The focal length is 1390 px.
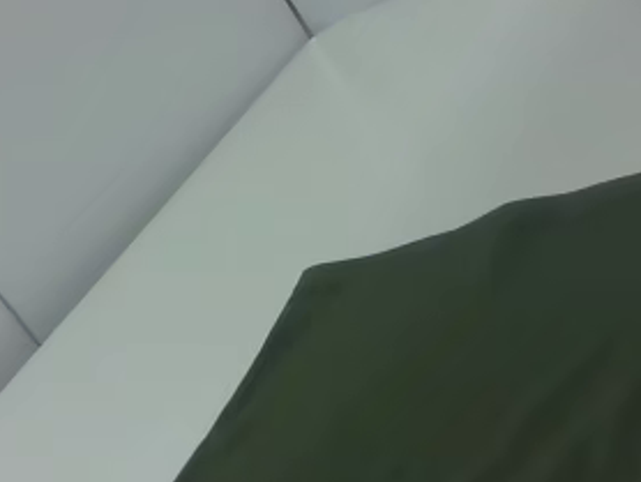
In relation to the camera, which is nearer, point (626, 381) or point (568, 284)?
point (626, 381)

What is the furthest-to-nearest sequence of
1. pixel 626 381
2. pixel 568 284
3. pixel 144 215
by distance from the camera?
pixel 144 215
pixel 568 284
pixel 626 381

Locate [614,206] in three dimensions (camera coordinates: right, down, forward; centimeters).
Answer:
(13.5, -1.6, 65.8)

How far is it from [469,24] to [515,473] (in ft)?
1.738

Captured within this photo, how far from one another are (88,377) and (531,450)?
41.3 cm

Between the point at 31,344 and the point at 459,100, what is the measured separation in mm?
363

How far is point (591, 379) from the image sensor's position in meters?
0.549

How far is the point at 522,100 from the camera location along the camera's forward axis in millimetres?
831

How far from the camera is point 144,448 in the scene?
738 millimetres

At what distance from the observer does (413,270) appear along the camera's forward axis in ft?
2.380

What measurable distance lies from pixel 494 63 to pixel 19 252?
369 millimetres

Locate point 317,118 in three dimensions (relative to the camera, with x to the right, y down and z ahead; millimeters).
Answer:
(-3, -90, 1031)

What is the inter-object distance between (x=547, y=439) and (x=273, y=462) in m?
0.156

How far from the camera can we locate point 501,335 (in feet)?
2.024

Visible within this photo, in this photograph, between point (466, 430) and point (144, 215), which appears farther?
point (144, 215)

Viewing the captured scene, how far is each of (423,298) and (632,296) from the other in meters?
0.132

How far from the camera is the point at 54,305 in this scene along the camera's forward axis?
1.029 metres

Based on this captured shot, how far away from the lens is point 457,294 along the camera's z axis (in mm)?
674

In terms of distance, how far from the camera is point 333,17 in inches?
47.35

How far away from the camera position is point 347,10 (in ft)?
3.909

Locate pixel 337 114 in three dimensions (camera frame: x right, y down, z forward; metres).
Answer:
(0.012, -0.091, 1.011)

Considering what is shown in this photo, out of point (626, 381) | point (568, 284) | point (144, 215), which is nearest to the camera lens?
point (626, 381)
